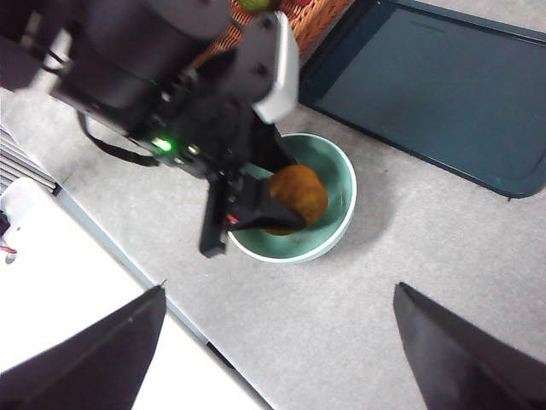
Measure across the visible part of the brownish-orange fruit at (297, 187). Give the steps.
Actual size ~ 5.1 cm
Edges: (278, 171), (324, 210)
Size in the image = sqrt((324 - 278)**2 + (210 - 171)**2) = 60 px
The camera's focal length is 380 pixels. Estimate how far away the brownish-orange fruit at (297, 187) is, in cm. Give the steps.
Depth = focal length * actual size / size in the image = 380 * 5.1 / 60 = 32.3 cm
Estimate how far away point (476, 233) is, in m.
0.318
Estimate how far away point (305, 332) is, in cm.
33.2
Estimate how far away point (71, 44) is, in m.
0.192
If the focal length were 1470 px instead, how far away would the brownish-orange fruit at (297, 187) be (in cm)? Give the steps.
Depth = focal length * actual size / size in the image = 1470 * 5.1 / 60 = 124.9 cm
